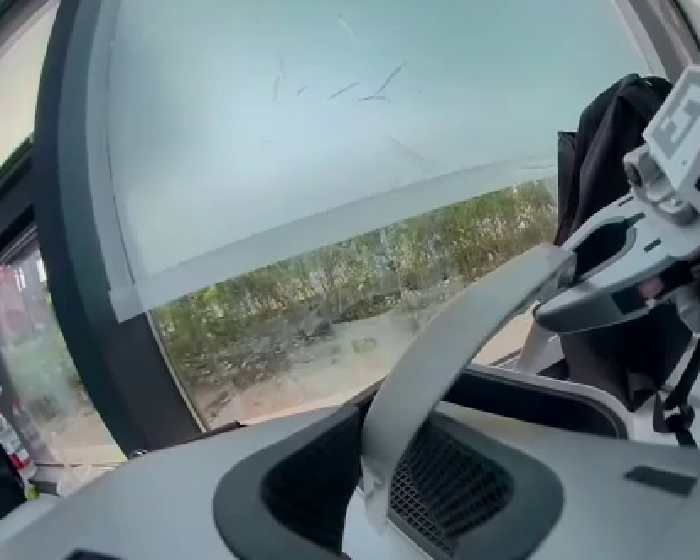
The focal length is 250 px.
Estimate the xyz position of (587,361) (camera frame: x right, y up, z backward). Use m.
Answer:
(0.354, -0.125, -0.279)

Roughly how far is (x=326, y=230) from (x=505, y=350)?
41.5cm

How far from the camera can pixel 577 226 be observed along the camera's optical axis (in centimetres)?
24.4

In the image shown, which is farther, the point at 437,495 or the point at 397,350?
the point at 397,350

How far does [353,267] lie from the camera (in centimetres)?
42.0

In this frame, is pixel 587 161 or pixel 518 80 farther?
pixel 518 80

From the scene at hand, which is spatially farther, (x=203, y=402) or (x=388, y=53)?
(x=203, y=402)

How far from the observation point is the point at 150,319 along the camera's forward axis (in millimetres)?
380

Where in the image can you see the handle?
(457, 331)

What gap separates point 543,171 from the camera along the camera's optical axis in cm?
38.6

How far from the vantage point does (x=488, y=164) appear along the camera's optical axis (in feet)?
1.243

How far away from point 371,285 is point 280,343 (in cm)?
18.6

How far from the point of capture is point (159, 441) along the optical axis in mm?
307

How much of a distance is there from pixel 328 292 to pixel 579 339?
40.3cm

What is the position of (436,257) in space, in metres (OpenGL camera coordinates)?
(0.152, 0.041, -0.432)

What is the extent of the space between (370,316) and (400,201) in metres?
0.199

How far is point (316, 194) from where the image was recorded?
371mm

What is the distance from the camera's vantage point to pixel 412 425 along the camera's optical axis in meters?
0.085
